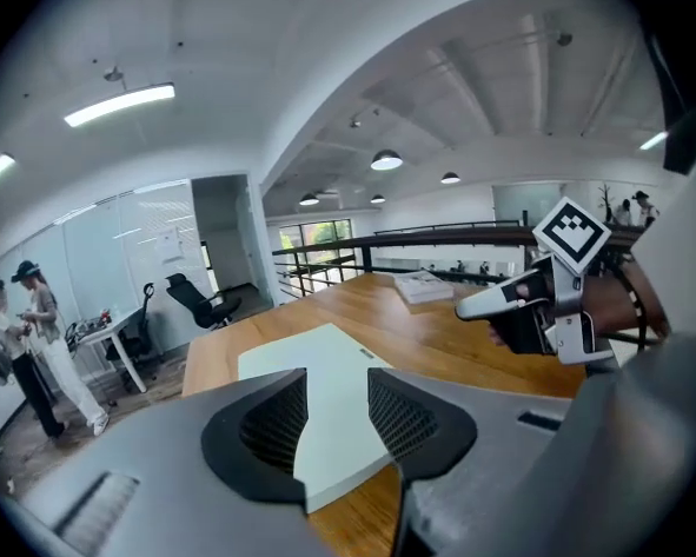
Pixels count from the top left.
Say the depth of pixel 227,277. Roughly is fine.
approx. 496 centimetres
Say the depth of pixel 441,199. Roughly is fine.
approx. 574 centimetres
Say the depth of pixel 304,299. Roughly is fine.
approx. 84 centimetres
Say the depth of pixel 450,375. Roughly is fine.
approx. 30 centimetres
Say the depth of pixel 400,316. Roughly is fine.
approx. 55 centimetres
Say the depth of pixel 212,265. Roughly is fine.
approx. 463 centimetres
